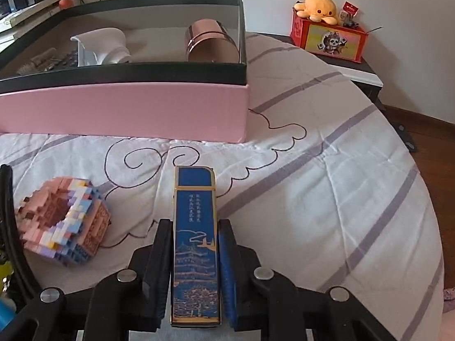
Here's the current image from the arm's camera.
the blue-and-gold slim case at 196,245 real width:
1.8 cm
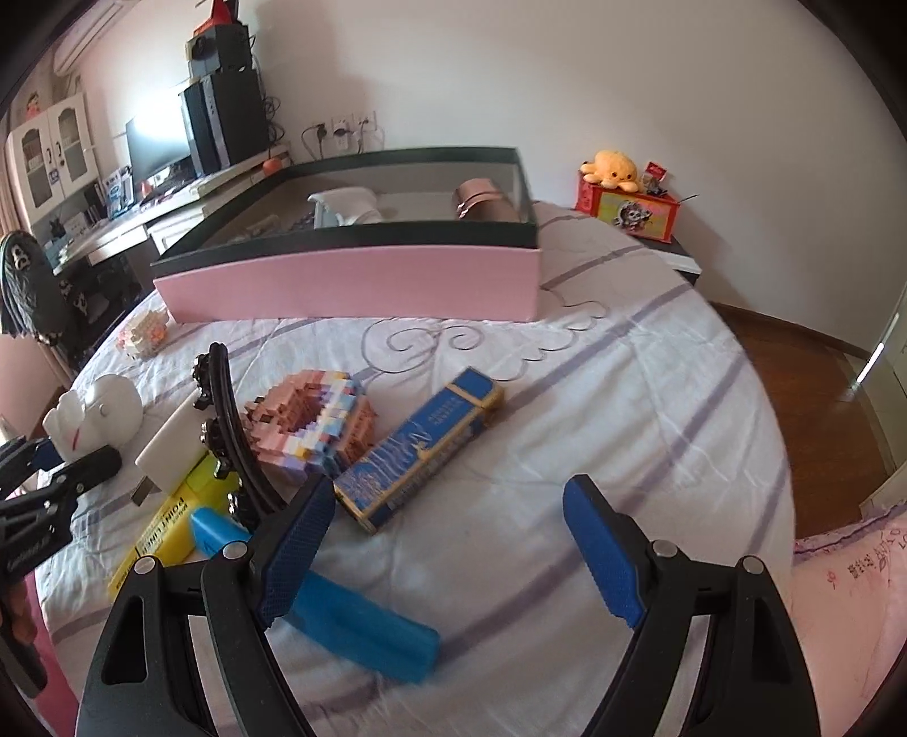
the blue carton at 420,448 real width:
2.2 cm
